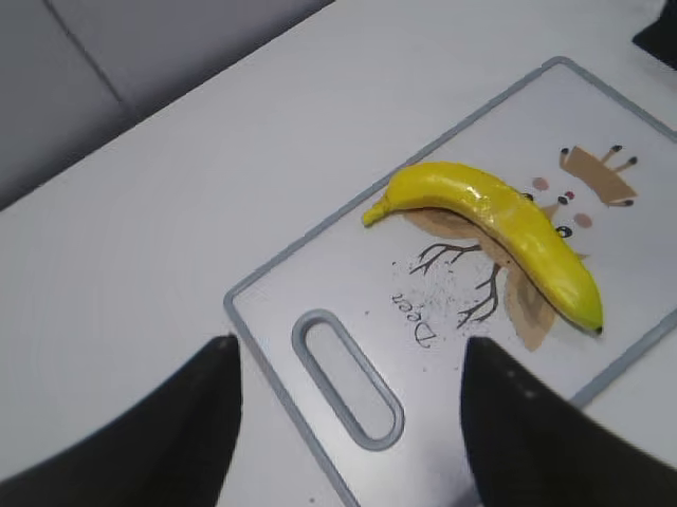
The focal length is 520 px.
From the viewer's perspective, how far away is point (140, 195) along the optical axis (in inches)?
19.36

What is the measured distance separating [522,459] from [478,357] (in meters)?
0.024

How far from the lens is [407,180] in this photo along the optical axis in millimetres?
408

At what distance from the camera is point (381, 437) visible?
35.5cm

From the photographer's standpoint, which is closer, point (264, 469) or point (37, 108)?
point (264, 469)

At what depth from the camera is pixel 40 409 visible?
1.370ft

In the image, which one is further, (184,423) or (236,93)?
(236,93)

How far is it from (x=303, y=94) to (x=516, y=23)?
214 mm

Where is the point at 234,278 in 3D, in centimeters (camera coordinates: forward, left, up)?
(43.5, 9.0, -3.4)

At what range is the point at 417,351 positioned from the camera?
0.376 m

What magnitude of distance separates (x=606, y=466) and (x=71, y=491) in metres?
0.068

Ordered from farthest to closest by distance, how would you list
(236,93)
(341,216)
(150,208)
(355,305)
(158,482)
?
(236,93) > (150,208) > (341,216) > (355,305) > (158,482)

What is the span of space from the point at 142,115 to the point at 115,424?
1.765 ft

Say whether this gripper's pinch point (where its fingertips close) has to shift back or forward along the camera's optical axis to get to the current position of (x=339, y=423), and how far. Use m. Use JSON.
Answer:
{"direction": "forward", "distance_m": 0.245}

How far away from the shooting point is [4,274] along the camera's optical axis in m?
0.482

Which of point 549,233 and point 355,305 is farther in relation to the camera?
point 355,305

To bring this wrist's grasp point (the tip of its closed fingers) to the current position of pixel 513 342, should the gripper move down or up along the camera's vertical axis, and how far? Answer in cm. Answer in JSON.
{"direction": "down", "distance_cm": 4.1}

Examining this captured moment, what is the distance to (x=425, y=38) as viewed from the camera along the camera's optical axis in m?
0.511

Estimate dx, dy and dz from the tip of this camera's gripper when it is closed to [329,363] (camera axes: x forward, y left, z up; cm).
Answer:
(26.7, 1.2, -6.2)

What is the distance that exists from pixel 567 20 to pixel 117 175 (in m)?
0.451

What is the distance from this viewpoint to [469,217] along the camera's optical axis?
396 mm

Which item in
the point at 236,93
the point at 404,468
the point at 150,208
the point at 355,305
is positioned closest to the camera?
the point at 404,468

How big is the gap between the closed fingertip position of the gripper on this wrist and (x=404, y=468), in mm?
258

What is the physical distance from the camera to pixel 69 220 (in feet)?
1.624

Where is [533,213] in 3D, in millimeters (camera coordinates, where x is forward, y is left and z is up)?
(372, -137, 17)

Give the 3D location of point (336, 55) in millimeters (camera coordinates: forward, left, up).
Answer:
(523, 5, 184)

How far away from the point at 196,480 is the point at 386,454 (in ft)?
0.940
